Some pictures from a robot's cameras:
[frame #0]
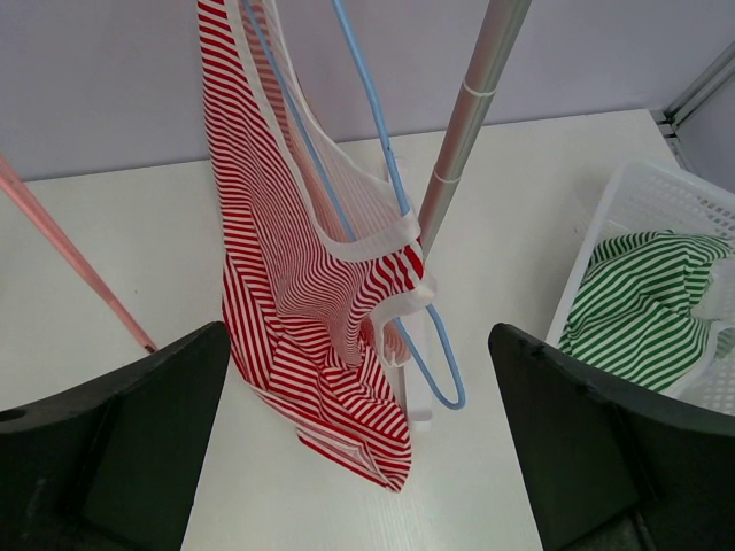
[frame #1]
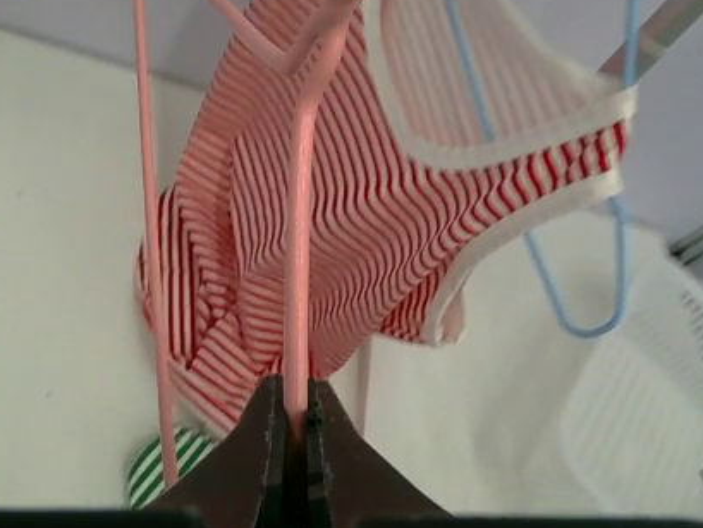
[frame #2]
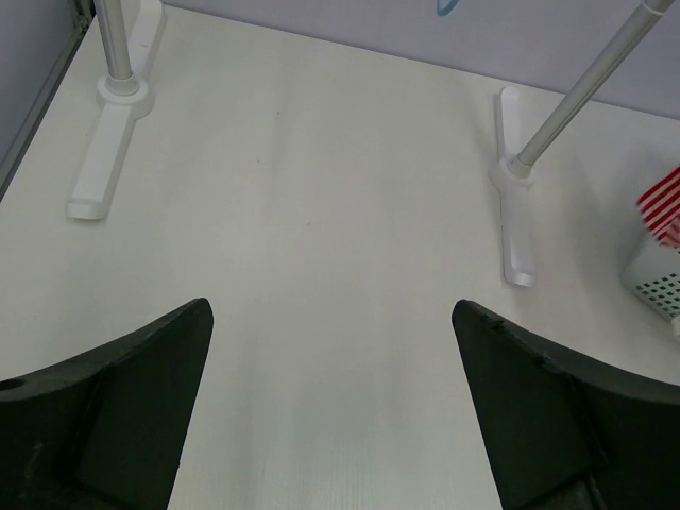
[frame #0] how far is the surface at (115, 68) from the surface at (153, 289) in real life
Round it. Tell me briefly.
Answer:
About 25cm.
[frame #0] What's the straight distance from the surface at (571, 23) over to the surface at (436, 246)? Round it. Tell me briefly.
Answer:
Roughly 33cm in a straight line.
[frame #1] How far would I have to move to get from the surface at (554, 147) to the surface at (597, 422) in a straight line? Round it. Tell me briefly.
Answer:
Just about 48cm.
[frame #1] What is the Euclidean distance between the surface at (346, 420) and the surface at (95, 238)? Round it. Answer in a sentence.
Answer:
They're about 50cm apart.
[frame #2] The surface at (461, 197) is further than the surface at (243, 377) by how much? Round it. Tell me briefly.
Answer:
About 18cm.
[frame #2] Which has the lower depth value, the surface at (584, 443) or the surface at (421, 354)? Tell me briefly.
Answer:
Closer: the surface at (584, 443)
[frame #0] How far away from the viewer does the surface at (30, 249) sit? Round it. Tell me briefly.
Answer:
Somewhere near 56cm.
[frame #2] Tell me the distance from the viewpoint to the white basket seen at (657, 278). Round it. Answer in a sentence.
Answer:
That's 50cm.
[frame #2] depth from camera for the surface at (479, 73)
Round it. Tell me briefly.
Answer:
Looks like 72cm.
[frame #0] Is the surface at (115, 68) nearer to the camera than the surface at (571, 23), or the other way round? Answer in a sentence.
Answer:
I'd say the surface at (115, 68).
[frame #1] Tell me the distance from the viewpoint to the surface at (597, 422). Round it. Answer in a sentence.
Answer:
Its depth is about 72cm.
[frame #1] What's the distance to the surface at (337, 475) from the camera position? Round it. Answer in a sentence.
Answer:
It's about 9cm away.
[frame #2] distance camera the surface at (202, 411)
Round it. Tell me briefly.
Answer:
Roughly 36cm from the viewpoint.
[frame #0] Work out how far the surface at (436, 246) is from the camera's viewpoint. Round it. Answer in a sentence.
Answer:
I'd estimate 62cm.
